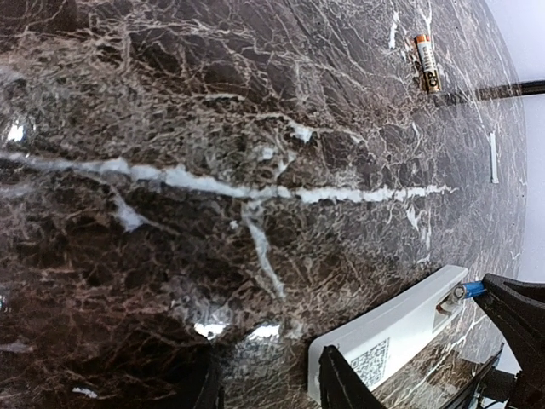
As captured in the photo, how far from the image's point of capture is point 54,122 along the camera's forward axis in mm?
65

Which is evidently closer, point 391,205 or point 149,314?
point 149,314

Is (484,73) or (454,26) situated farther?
(484,73)

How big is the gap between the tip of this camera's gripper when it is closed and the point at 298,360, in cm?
3.1

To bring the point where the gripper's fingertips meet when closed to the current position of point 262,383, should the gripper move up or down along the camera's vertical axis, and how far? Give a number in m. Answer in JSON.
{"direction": "down", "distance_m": 0.021}

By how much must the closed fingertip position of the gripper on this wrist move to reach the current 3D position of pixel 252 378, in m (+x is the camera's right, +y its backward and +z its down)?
(-0.008, -0.012, 0.016)

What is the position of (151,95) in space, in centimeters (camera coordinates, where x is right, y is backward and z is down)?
(-3.5, -8.0, -3.4)

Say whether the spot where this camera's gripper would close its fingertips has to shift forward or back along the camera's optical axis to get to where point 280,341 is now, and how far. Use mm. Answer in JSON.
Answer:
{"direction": "forward", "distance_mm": 19}

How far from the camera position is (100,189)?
74 mm

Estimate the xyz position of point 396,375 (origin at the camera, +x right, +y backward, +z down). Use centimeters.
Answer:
(9.4, -17.1, 12.1)

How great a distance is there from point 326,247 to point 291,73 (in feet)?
0.240

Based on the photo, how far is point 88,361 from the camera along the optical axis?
0.071 m

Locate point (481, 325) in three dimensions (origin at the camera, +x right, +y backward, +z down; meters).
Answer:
(0.304, -0.308, 0.167)

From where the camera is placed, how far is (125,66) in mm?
75

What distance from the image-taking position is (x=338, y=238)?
0.125m

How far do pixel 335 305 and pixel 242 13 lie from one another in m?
0.130

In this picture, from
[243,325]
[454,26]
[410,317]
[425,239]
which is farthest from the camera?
[454,26]

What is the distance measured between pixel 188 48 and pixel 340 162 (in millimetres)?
77

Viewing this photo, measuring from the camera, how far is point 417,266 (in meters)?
0.169

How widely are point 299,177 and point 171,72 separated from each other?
60 mm

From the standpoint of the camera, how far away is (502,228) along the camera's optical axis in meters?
0.332

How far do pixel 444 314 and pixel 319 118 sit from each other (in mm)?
152

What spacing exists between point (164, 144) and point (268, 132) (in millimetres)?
38

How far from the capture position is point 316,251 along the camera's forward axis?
0.388ft

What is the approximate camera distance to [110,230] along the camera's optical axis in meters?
0.076

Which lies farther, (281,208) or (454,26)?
(454,26)

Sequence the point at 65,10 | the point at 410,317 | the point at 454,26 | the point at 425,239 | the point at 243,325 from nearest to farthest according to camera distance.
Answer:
1. the point at 65,10
2. the point at 243,325
3. the point at 410,317
4. the point at 425,239
5. the point at 454,26
